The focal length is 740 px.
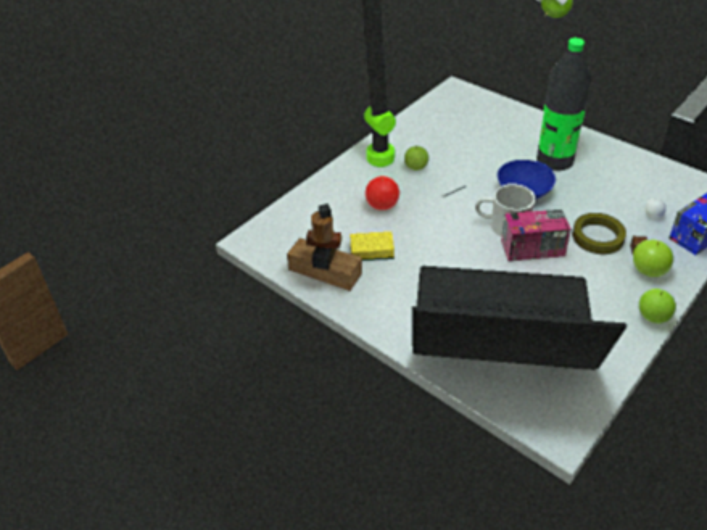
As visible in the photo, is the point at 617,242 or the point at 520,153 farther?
the point at 520,153

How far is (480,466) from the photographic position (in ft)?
6.970

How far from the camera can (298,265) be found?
149.9 centimetres

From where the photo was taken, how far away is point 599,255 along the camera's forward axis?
1530 mm

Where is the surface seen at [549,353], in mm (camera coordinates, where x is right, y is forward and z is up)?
(333, 1280, -149)

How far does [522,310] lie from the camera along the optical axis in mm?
1416

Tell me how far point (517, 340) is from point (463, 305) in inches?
8.01

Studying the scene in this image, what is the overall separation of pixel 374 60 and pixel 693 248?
0.762 m

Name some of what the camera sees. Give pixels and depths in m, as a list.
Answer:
- laptop [509, 331]: 1.208 m
- bottle [564, 108]: 1.610 m
- box [706, 219]: 1.481 m

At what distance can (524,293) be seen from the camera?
1.446 meters

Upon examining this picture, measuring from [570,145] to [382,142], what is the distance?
42.9 centimetres

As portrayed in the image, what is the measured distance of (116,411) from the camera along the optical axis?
2.289 meters

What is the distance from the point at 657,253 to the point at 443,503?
0.965 meters

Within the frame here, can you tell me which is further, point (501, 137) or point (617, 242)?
point (501, 137)

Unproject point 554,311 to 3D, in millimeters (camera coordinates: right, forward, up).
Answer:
(378, 1412, -86)

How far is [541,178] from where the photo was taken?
66.42 inches

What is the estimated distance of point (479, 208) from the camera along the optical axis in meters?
1.581
